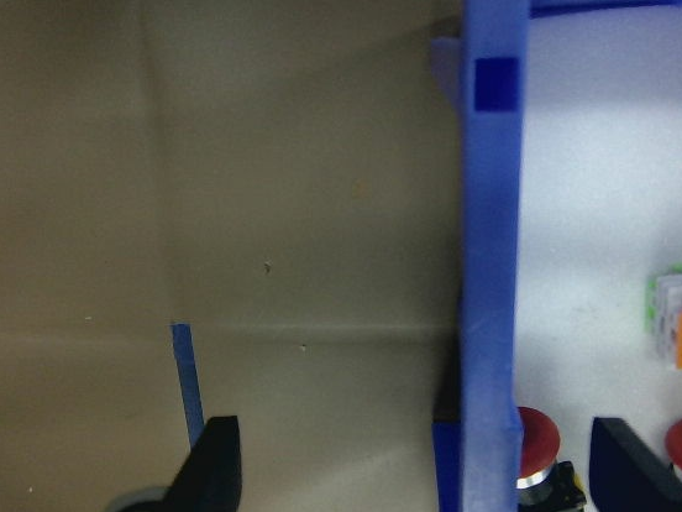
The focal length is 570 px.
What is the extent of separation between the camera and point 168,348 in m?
0.296

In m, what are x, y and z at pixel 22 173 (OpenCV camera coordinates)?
(-0.149, -0.039, 0.272)

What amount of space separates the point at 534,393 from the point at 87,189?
0.753 feet

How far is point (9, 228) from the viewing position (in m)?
0.282

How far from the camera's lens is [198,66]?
246 millimetres

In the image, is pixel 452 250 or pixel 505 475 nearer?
pixel 505 475

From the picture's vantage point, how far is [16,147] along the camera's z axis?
0.268 m

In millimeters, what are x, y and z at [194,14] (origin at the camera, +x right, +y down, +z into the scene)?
(-61, -101, 239)

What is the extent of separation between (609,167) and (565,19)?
0.061 metres

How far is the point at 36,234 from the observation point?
0.282 m

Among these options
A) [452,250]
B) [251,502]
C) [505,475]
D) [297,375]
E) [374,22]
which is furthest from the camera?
[251,502]

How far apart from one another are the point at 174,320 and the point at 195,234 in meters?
0.048

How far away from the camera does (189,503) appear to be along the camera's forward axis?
10.8 cm

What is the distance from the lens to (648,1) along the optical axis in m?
0.205

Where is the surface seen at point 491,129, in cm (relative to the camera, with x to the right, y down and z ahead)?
(3.4, -2.8, 12.7)

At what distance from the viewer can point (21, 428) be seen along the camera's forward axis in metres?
0.325

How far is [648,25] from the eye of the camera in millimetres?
211

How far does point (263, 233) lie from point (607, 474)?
180mm

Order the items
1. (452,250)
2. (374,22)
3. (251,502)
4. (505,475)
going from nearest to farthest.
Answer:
(505,475), (374,22), (452,250), (251,502)

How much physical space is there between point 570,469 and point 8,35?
0.311 meters

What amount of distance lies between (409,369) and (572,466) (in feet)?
0.278

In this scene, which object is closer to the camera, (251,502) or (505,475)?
(505,475)

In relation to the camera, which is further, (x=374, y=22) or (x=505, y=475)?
(x=374, y=22)
